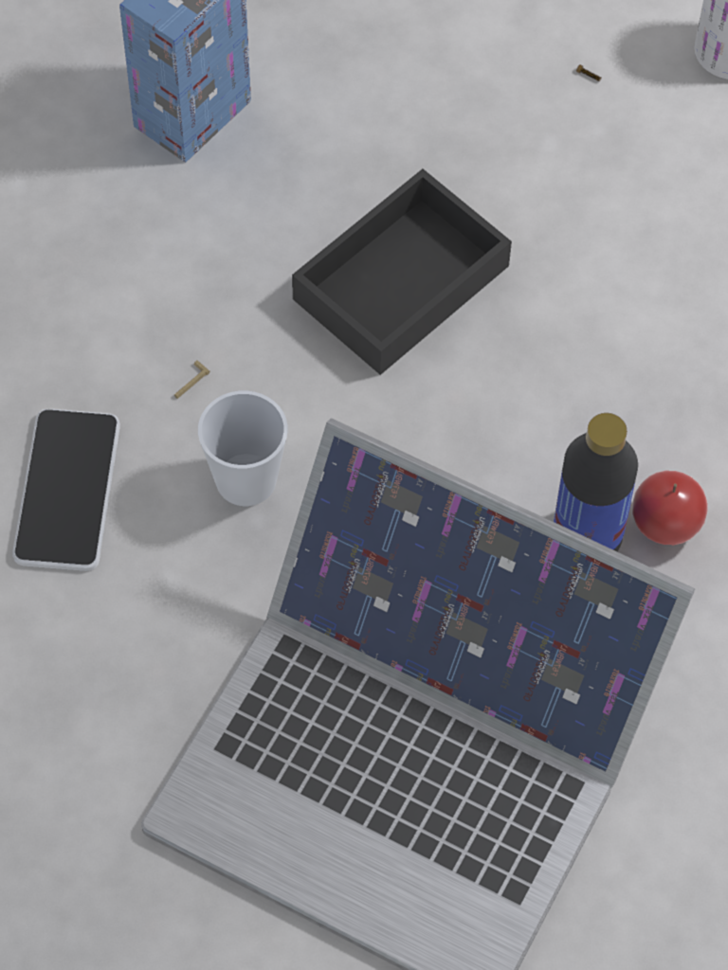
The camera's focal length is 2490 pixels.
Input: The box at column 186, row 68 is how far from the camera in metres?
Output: around 2.09 m
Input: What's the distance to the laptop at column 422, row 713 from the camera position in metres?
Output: around 1.93 m
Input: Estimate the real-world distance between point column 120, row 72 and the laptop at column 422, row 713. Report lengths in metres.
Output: around 0.68 m
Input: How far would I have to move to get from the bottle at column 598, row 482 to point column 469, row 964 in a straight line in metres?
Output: around 0.37 m
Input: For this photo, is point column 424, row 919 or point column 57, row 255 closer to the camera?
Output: point column 424, row 919
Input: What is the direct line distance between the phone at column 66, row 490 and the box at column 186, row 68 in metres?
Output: around 0.37 m
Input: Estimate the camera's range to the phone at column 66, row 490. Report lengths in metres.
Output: around 2.03 m
